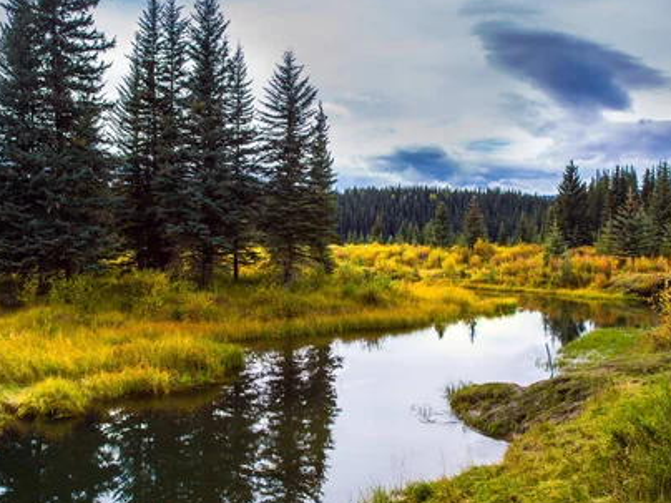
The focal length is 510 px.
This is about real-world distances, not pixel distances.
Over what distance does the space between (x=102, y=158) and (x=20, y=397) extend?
12945mm

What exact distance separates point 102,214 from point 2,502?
15448mm

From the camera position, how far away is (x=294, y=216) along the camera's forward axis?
2555 cm

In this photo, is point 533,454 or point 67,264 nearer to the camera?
point 533,454

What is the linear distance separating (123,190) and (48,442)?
18.1 metres

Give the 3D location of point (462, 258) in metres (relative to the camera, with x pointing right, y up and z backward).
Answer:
(12.17, -0.68, -50.46)

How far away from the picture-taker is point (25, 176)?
62.9 ft

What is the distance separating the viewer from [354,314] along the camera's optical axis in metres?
23.2

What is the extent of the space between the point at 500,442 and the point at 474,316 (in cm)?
1934

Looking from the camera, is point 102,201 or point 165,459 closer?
point 165,459

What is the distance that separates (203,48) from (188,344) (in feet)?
55.7

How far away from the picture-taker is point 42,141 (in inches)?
797

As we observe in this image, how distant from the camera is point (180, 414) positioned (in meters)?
10.4

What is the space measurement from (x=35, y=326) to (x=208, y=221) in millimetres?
10113

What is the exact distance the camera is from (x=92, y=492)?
7037 millimetres

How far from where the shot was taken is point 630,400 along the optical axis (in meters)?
5.71

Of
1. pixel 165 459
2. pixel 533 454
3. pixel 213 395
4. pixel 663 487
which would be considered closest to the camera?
pixel 663 487

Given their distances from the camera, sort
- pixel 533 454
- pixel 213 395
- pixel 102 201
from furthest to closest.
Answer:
1. pixel 102 201
2. pixel 213 395
3. pixel 533 454

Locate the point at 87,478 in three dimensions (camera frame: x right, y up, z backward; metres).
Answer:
(-3.73, -3.41, -7.40)

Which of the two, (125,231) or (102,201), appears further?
(125,231)

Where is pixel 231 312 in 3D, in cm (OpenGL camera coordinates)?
(-420, -248, -2031)

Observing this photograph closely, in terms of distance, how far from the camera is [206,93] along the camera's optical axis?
2483cm

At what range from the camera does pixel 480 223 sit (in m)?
61.1
